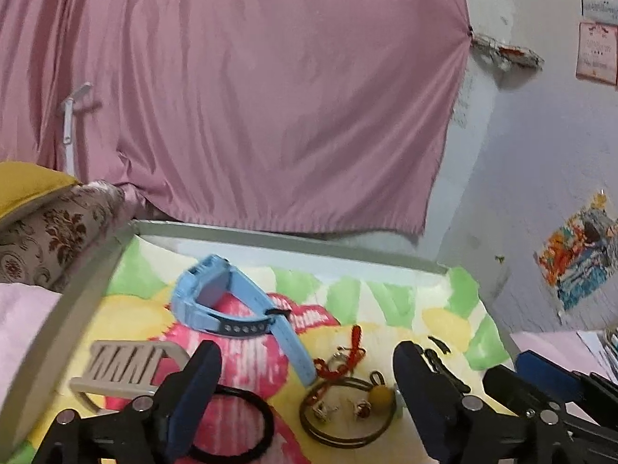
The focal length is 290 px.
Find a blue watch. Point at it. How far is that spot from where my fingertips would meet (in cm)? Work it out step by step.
Where the fingertips would meet: pixel (307, 346), depth ≈ 13.1 cm
Blue watch: pixel (213, 276), depth ≈ 18.8 cm
Ahead = object depth − fingertip depth = 18.8 − 13.1 = 5.7 cm
Right of the fingertips ≈ -6.3 cm
Down from the fingertips ≈ -3.1 cm
Straight-line distance = √(ahead² + right² + down²) = √(5.7² + (-6.3)² + (-3.1)²) = 9.0 cm
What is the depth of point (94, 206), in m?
0.622
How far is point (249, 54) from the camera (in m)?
0.787
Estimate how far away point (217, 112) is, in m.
0.900
